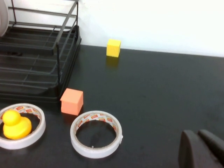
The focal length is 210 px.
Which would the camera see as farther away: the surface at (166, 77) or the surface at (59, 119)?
the surface at (166, 77)

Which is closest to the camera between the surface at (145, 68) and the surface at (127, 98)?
the surface at (127, 98)

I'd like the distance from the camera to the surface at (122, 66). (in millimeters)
609 mm

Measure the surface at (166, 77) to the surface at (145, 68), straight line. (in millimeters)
64 mm

